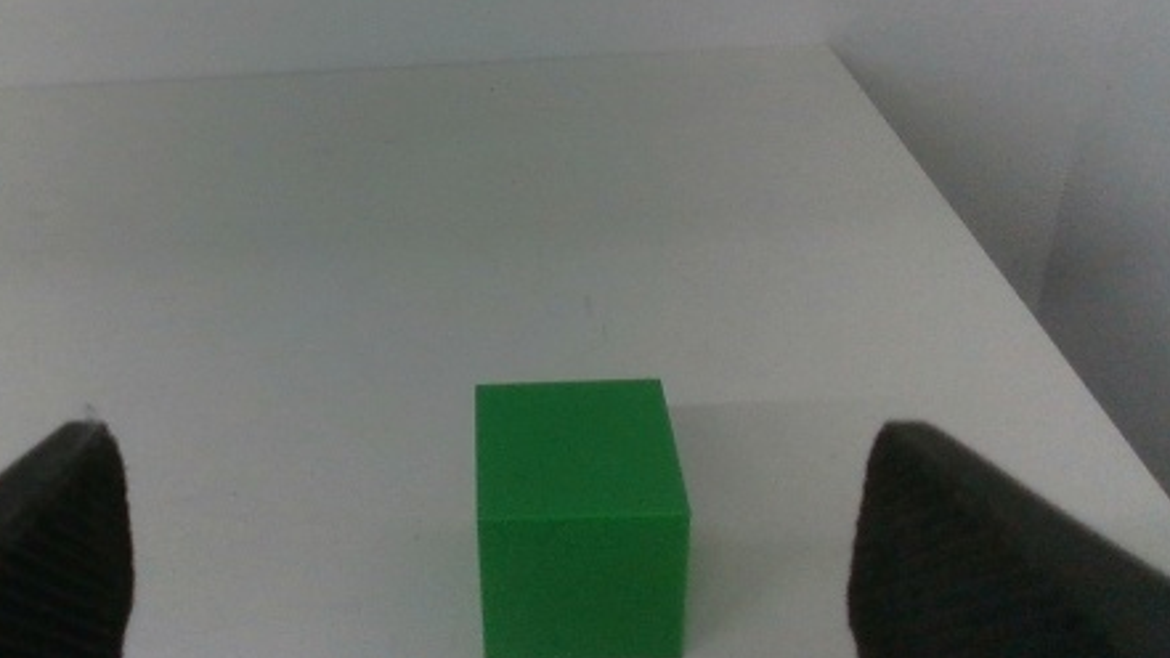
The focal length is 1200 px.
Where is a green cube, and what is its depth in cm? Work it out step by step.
Location: (577, 481)
Opposite edges: (478, 524), (687, 518)
Size in the image = √((687 - 478)² + (524 - 518)²) = 209 px
True size ≈ 5.0 cm
Depth = focal length · true size / size in the image = 1200 · 5.0 / 209 = 28.7 cm
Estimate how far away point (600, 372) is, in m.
0.424
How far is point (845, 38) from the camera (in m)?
0.652
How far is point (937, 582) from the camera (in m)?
0.101
